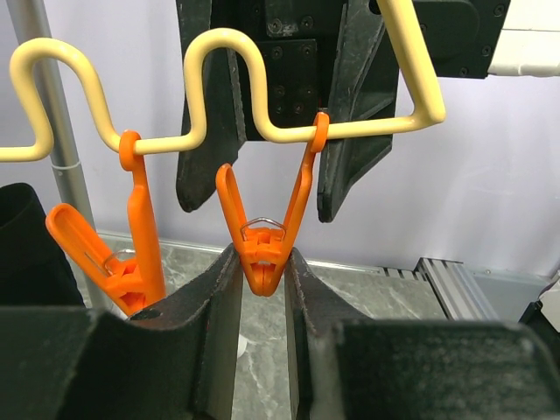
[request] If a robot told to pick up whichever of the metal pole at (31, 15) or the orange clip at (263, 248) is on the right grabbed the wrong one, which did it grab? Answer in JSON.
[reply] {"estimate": "the metal pole"}
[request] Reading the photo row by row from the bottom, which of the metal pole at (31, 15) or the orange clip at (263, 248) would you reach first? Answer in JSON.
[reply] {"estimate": "the orange clip"}
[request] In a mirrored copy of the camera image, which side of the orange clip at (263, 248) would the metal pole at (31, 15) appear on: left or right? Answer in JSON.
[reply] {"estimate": "right"}
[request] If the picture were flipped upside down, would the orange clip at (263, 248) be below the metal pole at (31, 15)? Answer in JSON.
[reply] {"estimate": "no"}
